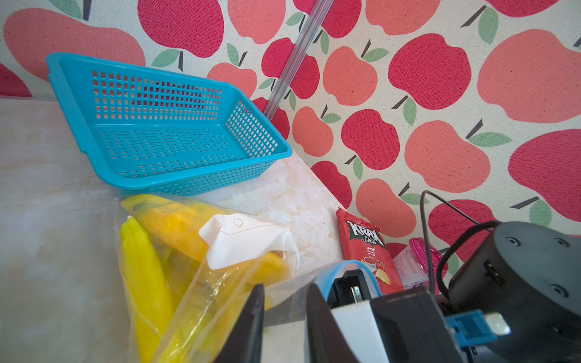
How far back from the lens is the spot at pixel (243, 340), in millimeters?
About 63 mm.
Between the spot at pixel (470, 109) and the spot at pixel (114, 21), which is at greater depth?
Probably the spot at pixel (470, 109).
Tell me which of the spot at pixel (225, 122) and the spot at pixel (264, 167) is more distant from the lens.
The farther one is the spot at pixel (225, 122).
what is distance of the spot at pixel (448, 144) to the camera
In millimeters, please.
Roughly 512 mm.
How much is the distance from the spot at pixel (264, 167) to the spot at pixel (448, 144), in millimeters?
Approximately 464 mm.
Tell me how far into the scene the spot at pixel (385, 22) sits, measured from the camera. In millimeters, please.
I'd say 555 mm.
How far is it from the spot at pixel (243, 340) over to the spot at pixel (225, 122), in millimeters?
I get 560 mm.
